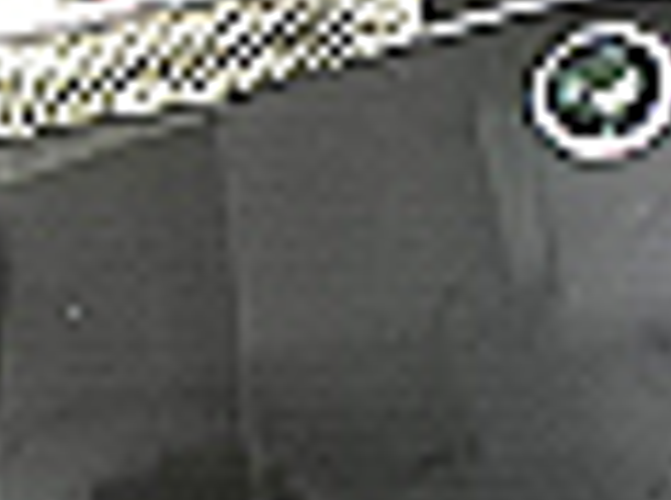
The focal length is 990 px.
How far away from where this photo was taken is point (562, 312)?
1.420 feet

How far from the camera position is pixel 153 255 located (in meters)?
0.543

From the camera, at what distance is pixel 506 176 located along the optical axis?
0.455 m

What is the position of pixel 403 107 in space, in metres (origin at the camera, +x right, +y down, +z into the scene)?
(0.029, -0.064, 0.479)

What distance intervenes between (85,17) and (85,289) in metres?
0.201

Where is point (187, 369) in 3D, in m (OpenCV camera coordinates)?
(-0.076, 0.061, 0.508)

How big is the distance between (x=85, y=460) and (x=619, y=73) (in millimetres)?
310

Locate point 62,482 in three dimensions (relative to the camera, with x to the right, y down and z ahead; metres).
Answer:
(-0.144, 0.124, 0.507)

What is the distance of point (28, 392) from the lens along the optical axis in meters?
0.535

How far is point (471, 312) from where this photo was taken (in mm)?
443

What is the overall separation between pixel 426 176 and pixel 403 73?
52mm

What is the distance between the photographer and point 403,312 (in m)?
0.452

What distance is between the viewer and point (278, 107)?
49.9 cm

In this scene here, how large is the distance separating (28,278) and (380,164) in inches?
8.82

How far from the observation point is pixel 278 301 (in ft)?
1.542

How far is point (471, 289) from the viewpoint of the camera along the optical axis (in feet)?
1.464

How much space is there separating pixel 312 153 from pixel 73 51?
27.8 centimetres
